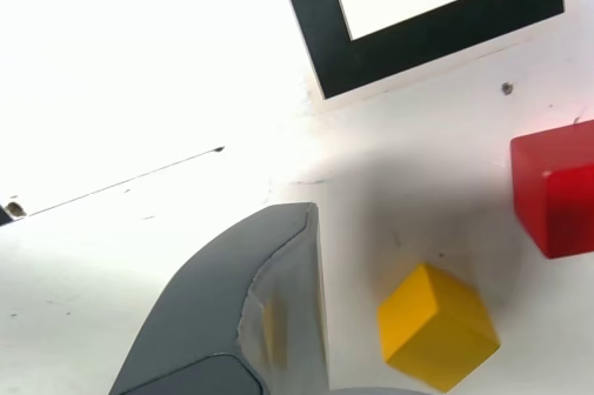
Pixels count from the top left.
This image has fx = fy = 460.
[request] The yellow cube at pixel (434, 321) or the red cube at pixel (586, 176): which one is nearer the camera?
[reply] The red cube is in front.
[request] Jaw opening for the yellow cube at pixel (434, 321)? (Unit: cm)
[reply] Close to 5.4 centimeters.
